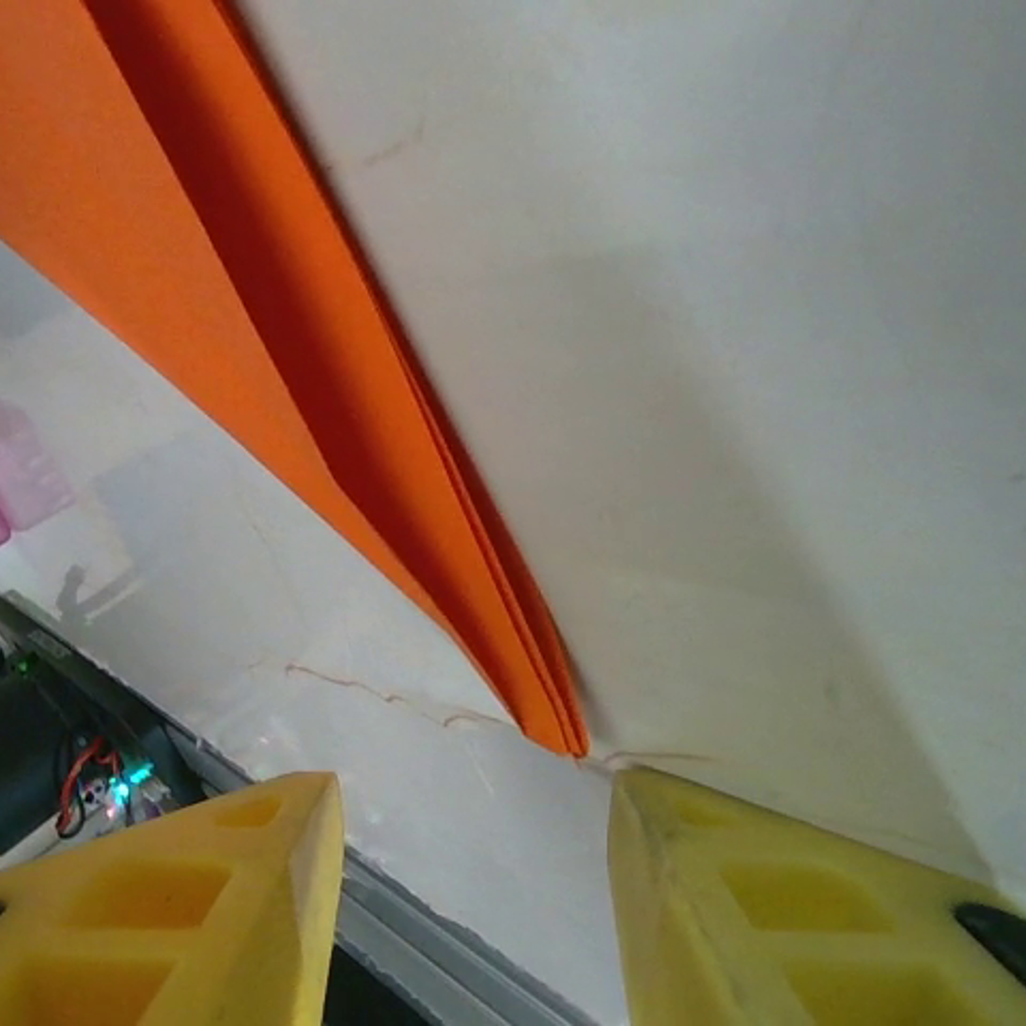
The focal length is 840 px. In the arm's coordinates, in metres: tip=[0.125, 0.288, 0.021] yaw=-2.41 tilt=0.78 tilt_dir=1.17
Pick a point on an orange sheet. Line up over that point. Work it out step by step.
Orange sheet: pixel (116, 137)
Where the gripper would land: (533, 755)
Error right in the image: about -0.060 m
Error up in the image: about 0.056 m
Image right, in the arm's axes = (cos(yaw), sin(yaw)) = (cos(-2.41), sin(-2.41)) = (-0.744, -0.668)
Image up, in the arm's axes = (-sin(yaw), cos(yaw)) = (0.668, -0.744)
Move = error right * image right + error up * image up = -0.060 * (-0.744, -0.668) + 0.056 * (0.668, -0.744) = (0.082, -0.002) m
New position = tip + move = (0.125, 0.288) + (0.082, -0.002) = (0.207, 0.286) m
Length of the move = sqrt(0.082^2 + (-0.002)^2) = 0.082 m
Lined up before the move (within 0.02 m)? 0.082 >= 0.02, so no
